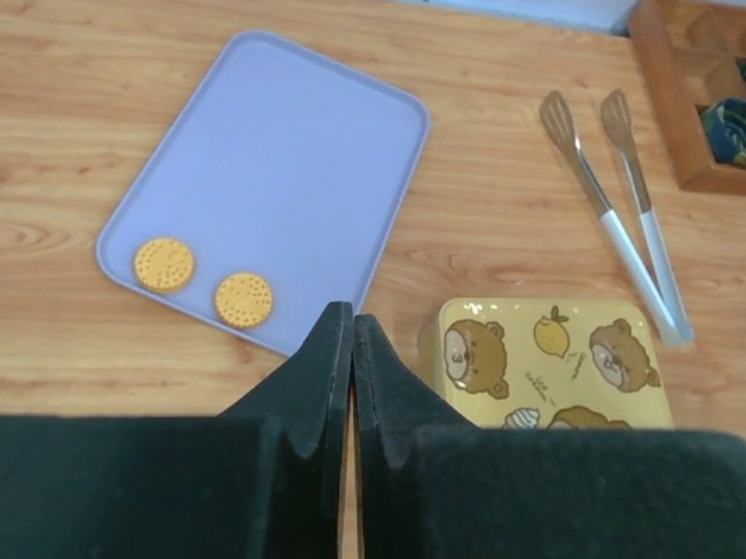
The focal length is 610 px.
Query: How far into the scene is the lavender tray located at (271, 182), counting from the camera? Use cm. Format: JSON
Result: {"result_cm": 55.8}
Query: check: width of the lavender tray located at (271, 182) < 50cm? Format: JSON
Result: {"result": true}
